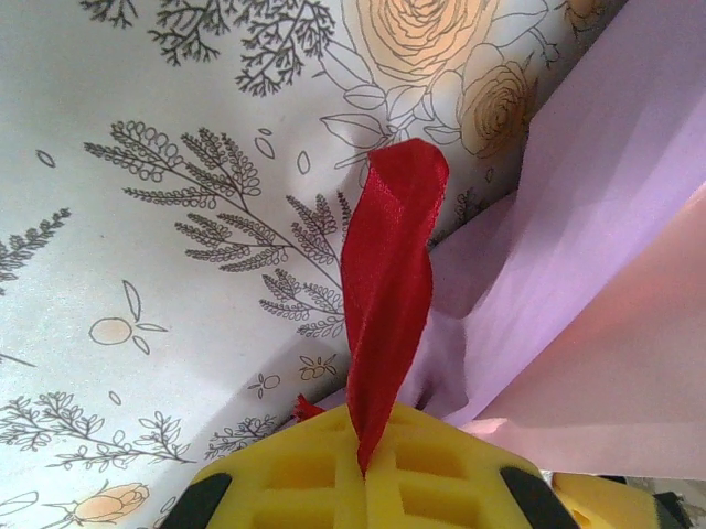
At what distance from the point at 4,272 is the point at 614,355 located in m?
0.133

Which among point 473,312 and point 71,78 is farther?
point 473,312

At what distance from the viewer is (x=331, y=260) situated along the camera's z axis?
4.75 inches

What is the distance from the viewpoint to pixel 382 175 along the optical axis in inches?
3.68

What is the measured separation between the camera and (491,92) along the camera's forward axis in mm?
118

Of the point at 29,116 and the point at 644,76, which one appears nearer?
the point at 29,116

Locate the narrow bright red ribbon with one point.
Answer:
[386, 277]

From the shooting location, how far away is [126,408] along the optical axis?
0.363 ft

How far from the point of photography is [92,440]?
0.362 feet

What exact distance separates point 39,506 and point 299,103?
12.4 centimetres

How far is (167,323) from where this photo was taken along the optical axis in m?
0.103

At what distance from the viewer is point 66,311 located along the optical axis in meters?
0.089

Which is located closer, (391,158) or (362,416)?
(362,416)

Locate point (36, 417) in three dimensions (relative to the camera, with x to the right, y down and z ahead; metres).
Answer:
(-0.074, 0.035, 0.098)

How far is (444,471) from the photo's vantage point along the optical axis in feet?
0.237

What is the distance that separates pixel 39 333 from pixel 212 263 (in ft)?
0.123

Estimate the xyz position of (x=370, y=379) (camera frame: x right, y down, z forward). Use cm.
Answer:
(0.2, 1.9, 7.0)

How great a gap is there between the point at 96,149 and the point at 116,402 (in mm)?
66
